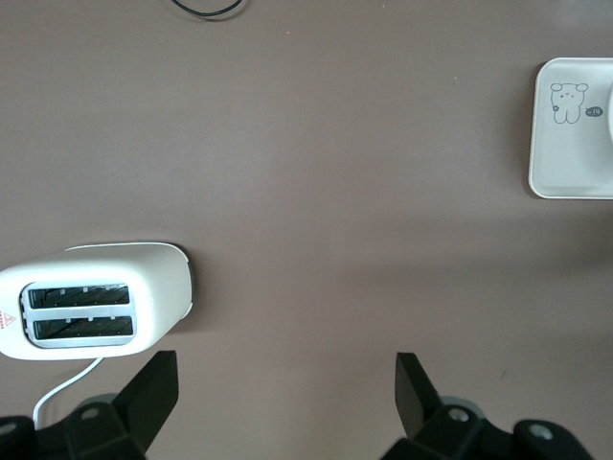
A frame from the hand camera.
the point at (44, 222) range from camera (inches): 24
estimated 3D distance, the point at (507, 357) to the point at (551, 329) (inches): 4
dist the point at (315, 350) to the point at (44, 222) (inches): 20
Distance (the point at (230, 146), the point at (462, 186)) (inches): 15
the point at (462, 186) z-depth (inches): 24
camera-to-point at (551, 329) distance (inches): 25
